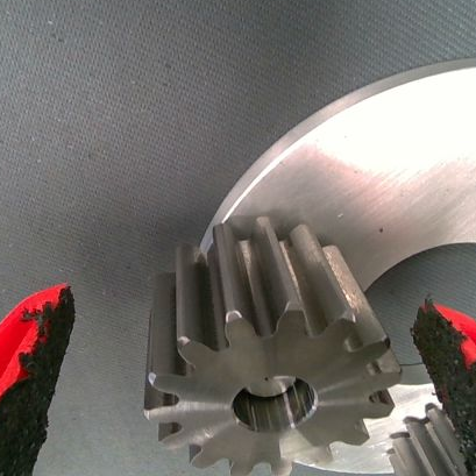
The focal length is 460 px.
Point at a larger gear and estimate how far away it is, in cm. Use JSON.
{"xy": [271, 366], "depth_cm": 8.0}
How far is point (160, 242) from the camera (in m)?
0.115
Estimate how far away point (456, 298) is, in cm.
13.0
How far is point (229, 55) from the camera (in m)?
0.095
